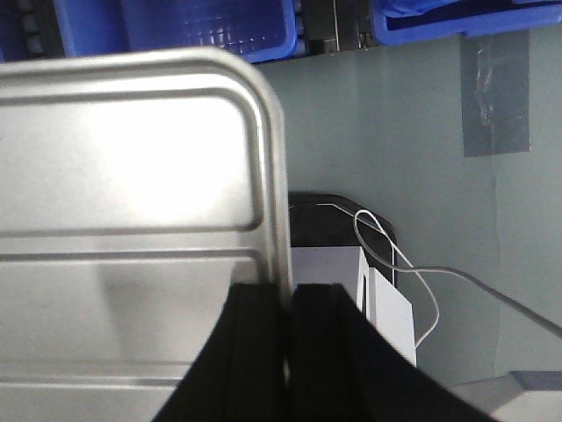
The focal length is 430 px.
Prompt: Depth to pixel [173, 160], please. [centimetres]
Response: 12.0 centimetres

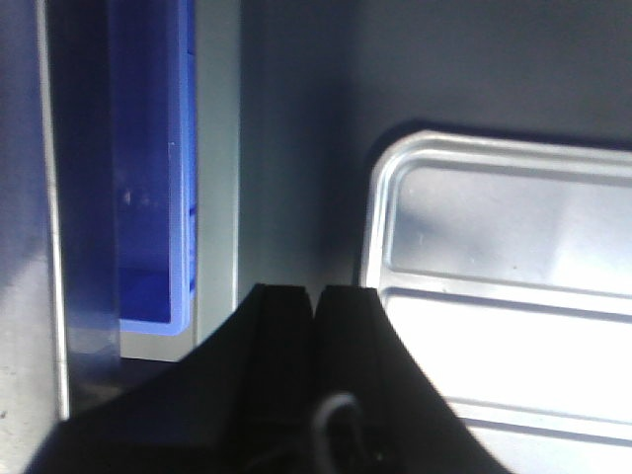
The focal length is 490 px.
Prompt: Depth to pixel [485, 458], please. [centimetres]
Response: 6.0 centimetres

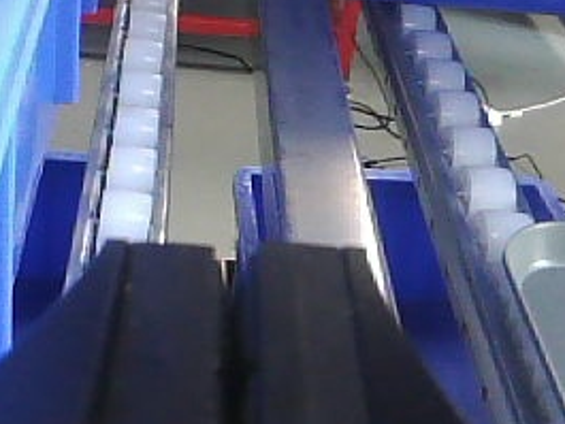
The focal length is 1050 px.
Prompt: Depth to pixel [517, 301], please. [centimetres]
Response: 44.4 centimetres

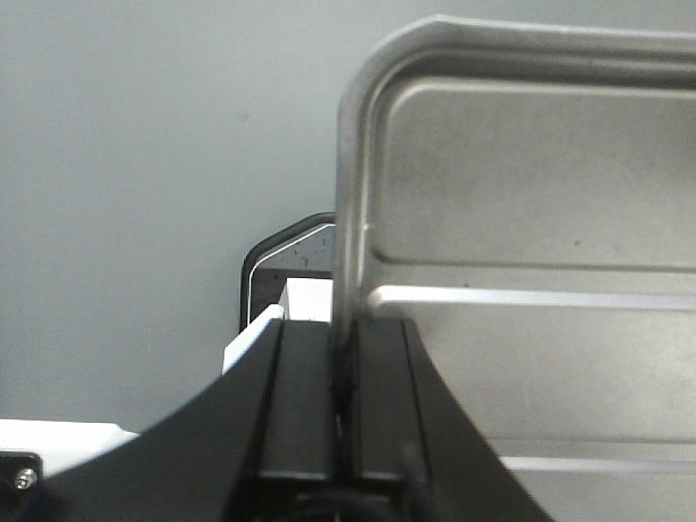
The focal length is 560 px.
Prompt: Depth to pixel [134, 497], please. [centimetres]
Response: 6.3 centimetres

